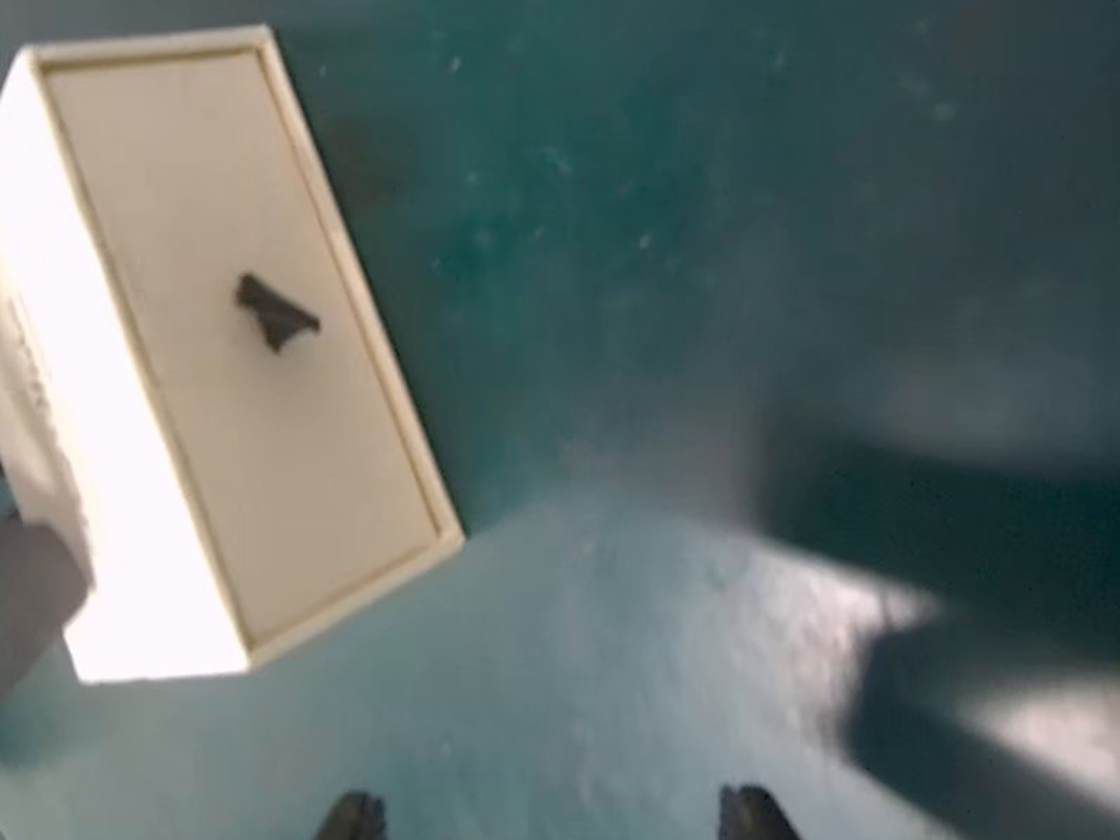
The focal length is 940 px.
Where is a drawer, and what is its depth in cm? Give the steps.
Position in the image: (201, 422)
Edge pixels: (68, 47), (286, 645)
Apparent size = sqrt((286 - 68)^2 + (645 - 47)^2) = 636 px
True size: about 8.3 cm
Depth = focal length * true size / apparent size = 940 * 8.3 / 636 = 12.3 cm
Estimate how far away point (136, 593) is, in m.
0.145
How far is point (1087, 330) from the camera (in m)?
0.077
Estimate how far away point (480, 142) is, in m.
0.121
